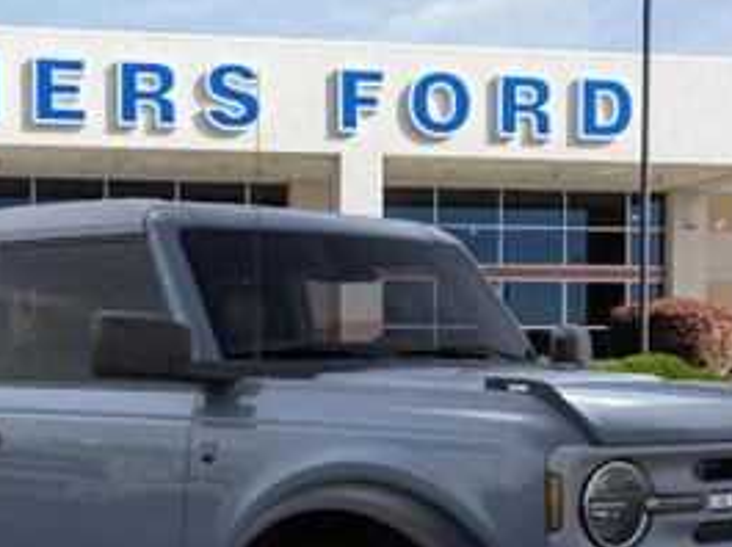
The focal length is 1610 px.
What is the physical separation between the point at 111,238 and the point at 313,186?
3315 cm

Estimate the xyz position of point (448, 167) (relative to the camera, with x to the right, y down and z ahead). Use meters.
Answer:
(1.86, -2.39, 36.65)

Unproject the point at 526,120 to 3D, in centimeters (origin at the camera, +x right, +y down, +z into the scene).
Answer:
(342, -326, 3484)

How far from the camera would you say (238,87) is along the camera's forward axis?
3343 cm

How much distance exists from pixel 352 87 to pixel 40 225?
28.4 meters

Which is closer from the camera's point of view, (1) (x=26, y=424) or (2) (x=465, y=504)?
(2) (x=465, y=504)

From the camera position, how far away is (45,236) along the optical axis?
19.3 feet

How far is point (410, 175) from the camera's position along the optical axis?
3791cm

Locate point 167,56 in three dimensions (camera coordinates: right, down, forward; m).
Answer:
(-4.08, -4.43, 33.24)

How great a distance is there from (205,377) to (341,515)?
2.00 ft

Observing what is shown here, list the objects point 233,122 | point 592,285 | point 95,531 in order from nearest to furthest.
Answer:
point 95,531 → point 233,122 → point 592,285

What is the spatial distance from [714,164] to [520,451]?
33.0m

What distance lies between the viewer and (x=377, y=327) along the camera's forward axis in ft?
19.1

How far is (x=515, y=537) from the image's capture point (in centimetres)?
435

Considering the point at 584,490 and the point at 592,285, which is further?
the point at 592,285

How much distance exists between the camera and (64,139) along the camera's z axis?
1279 inches

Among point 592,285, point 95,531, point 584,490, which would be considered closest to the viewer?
point 584,490

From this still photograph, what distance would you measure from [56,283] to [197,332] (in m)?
0.78

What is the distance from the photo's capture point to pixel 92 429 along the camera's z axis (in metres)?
5.33

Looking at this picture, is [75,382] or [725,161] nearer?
[75,382]

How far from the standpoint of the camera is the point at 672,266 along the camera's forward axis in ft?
134

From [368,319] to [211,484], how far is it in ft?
3.60

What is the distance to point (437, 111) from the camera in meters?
34.5
